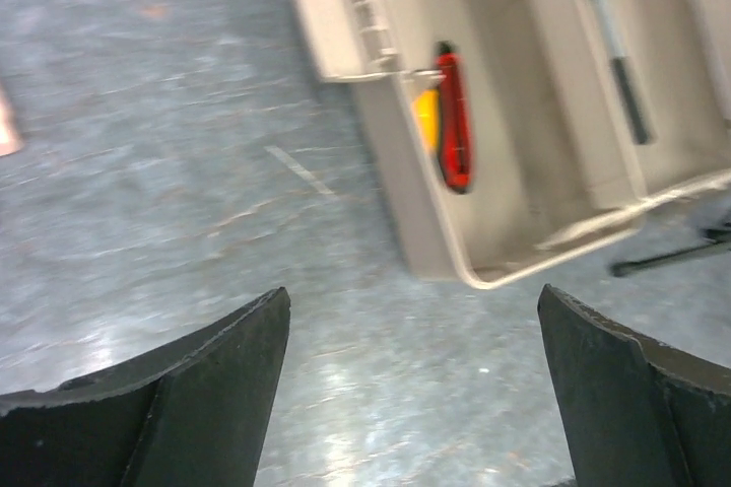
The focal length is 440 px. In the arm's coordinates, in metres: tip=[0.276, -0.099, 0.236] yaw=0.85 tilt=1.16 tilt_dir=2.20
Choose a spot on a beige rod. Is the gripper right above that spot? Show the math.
Beige rod: at (6, 142)
Going straight down, the gripper lands at: (291, 326)
Gap right in the picture ≈ -0.184 m
Gap up in the picture ≈ 0.108 m
Picture right, in the arm's axes = (cos(yaw), sin(yaw)) = (cos(0.85), sin(0.85)) = (0.660, 0.751)
Picture up, in the arm's axes = (-sin(yaw), cos(yaw)) = (-0.751, 0.660)
Move = gap right × picture right + gap up × picture up = -0.184 × (0.660, 0.751) + 0.108 × (-0.751, 0.660) = (-0.203, -0.067) m
Goal = tip + move = (0.276, -0.099) + (-0.203, -0.067) = (0.073, -0.166) m
Length of the move = √((-0.203)² + (-0.067)²) = 0.214 m
Lined up (within 0.02 m)? 0.214 ≥ 0.02, so no
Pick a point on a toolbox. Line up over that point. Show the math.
Toolbox: at (568, 180)
Going straight down, the gripper lands at: (291, 326)
Gap right in the picture ≈ 0.263 m
Gap up in the picture ≈ 0.152 m
Picture right, in the arm's axes = (cos(yaw), sin(yaw)) = (cos(0.85), sin(0.85)) = (0.660, 0.751)
Picture up, in the arm's axes = (-sin(yaw), cos(yaw)) = (-0.751, 0.660)
Move = gap right × picture right + gap up × picture up = 0.263 × (0.660, 0.751) + 0.152 × (-0.751, 0.660) = (0.059, 0.298) m
Goal = tip + move = (0.276, -0.099) + (0.059, 0.298) = (0.335, 0.199) m
Length of the move = √(0.059² + 0.298²) = 0.304 m
Lined up to begin with (within 0.02 m)? 0.304 ≥ 0.02, so no
